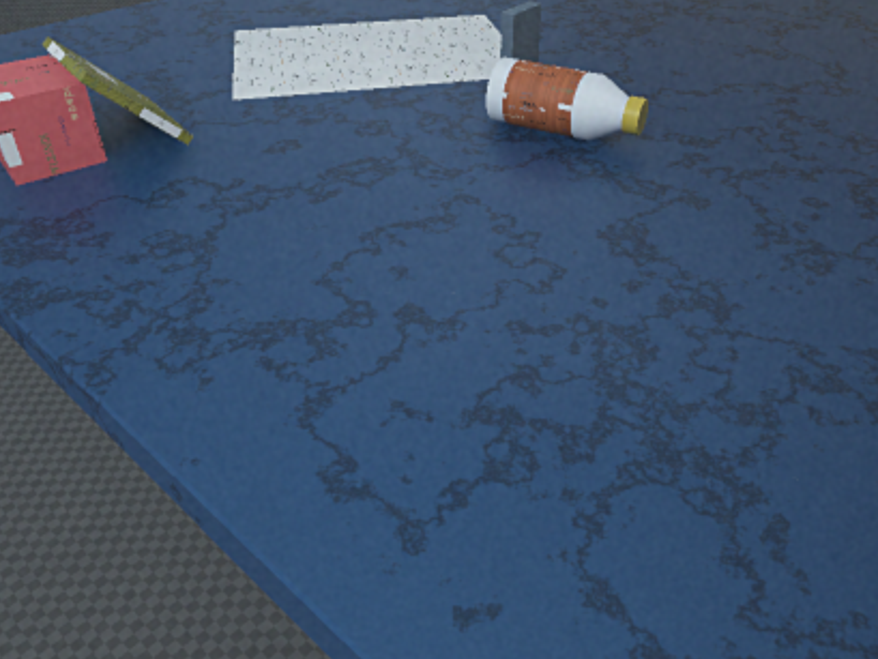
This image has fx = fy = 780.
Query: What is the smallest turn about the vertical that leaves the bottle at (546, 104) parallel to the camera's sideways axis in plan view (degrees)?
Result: about 29°
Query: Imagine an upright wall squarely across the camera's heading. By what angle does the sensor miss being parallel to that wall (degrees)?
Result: about 39°
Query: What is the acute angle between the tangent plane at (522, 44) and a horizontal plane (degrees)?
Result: about 90°
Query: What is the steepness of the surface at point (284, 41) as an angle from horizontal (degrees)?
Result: about 0°
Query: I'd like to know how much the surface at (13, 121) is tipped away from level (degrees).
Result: about 90°
